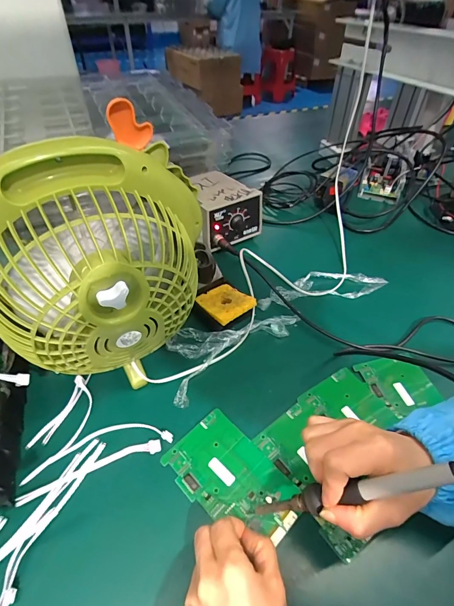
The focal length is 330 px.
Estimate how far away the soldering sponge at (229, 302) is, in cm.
47.4
